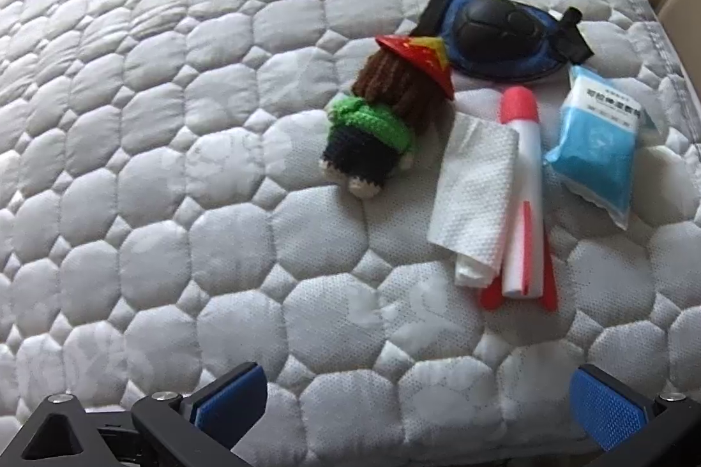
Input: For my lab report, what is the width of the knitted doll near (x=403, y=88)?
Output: Around 0.062 meters
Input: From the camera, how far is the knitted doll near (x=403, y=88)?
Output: Around 0.327 meters
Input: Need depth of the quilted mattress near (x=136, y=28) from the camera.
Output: Around 0.405 meters
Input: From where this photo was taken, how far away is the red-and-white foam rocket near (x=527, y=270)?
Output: Around 0.308 meters
